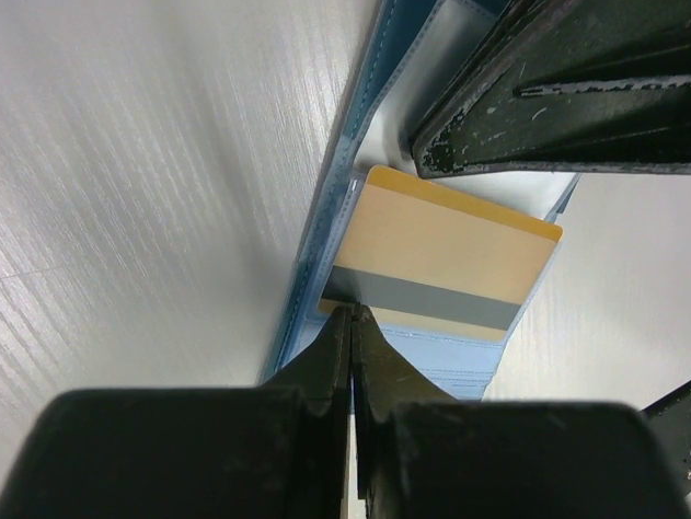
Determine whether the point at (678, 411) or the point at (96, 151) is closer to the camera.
The point at (96, 151)
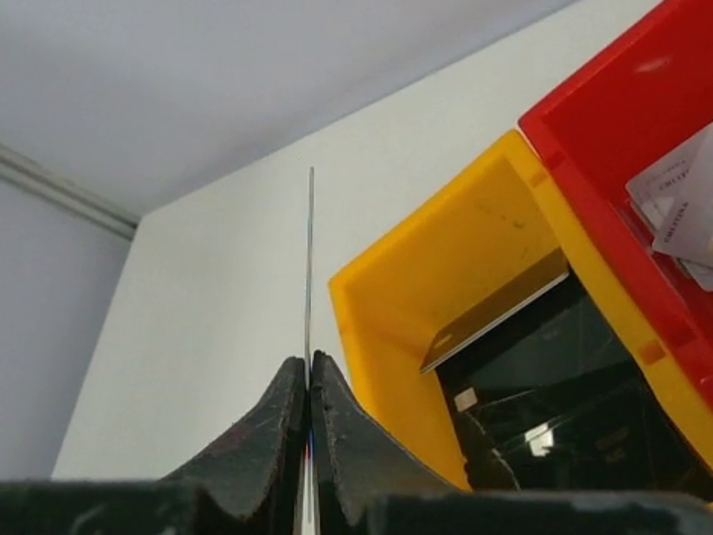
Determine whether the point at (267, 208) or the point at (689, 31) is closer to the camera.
The point at (689, 31)
